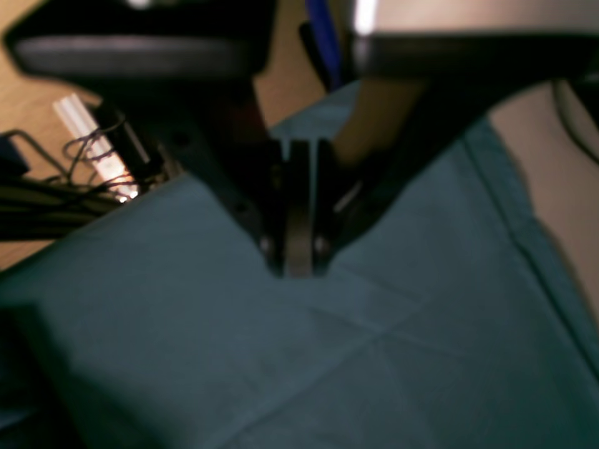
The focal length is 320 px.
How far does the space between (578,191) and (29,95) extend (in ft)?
4.27

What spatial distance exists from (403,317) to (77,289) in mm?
242

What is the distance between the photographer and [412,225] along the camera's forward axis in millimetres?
270

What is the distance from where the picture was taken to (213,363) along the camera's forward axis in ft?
0.79

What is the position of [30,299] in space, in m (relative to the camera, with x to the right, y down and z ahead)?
(-0.179, 0.050, 0.226)

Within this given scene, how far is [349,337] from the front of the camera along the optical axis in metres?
0.26

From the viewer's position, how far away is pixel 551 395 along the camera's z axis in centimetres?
28.2

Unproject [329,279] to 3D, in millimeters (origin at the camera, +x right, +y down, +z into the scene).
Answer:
(24, 45, 257)

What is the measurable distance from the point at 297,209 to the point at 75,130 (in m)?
1.15

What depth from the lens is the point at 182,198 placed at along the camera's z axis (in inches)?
9.56

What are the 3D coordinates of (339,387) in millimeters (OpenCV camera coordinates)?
(31, 128, 254)

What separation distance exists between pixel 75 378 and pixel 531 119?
413 millimetres

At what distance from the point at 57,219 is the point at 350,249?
1.289 ft

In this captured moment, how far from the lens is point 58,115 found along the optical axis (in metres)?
1.00

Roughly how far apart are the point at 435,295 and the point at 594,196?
18.0 centimetres

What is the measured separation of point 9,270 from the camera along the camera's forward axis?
22.8 centimetres

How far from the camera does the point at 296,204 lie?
9.8 cm

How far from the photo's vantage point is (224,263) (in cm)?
24.5
